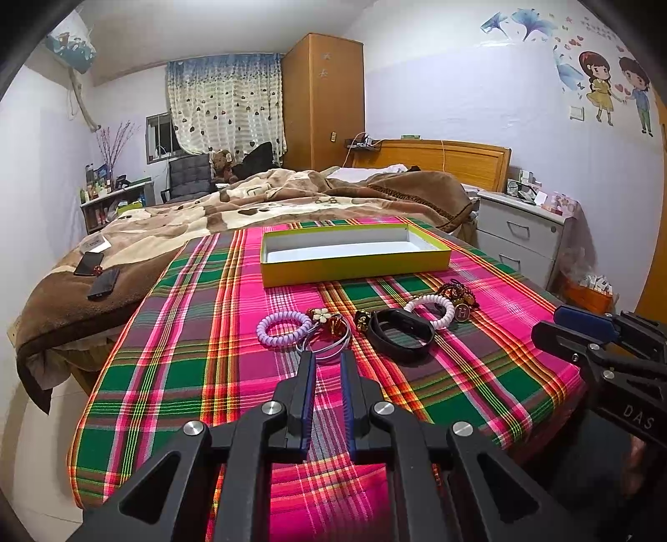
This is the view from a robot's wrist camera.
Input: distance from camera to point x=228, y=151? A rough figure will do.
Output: ~223 cm
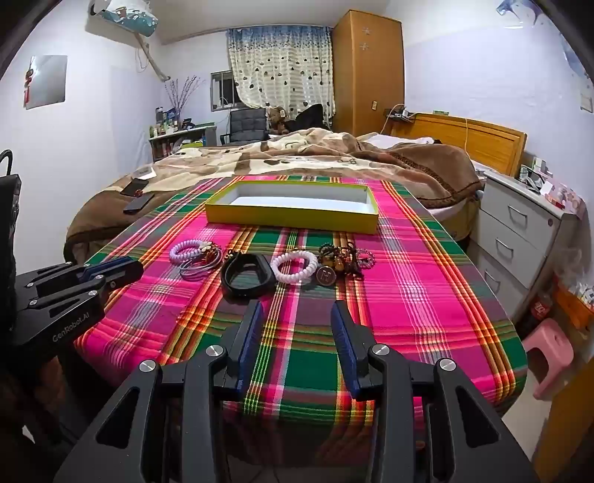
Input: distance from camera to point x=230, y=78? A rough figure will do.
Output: ~219 cm
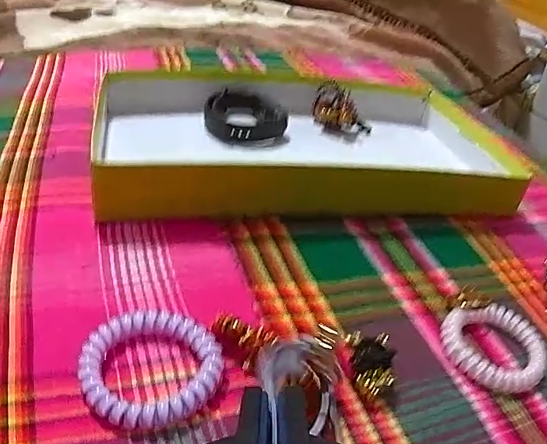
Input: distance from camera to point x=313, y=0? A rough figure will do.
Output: ~110 cm
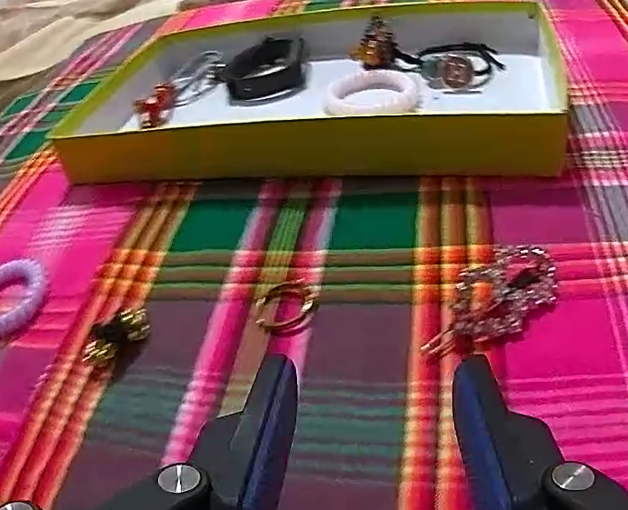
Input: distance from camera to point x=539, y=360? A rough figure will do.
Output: ~17 cm
